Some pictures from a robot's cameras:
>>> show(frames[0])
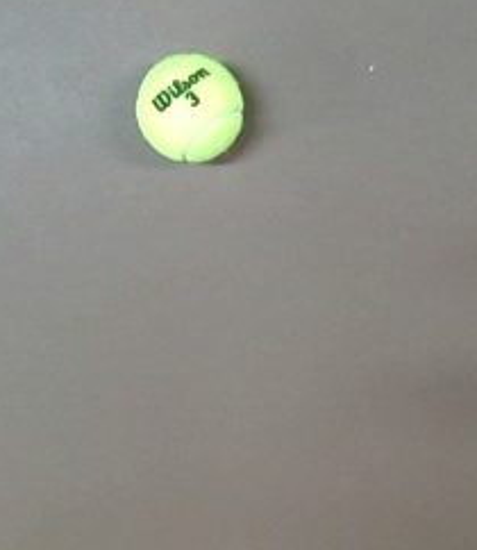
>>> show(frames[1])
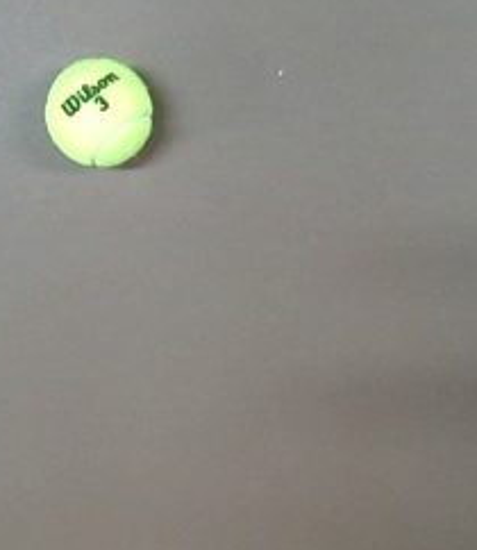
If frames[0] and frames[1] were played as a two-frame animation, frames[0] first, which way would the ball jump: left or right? Left
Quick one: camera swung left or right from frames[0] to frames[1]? Right
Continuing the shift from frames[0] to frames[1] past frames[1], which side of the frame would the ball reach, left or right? Left
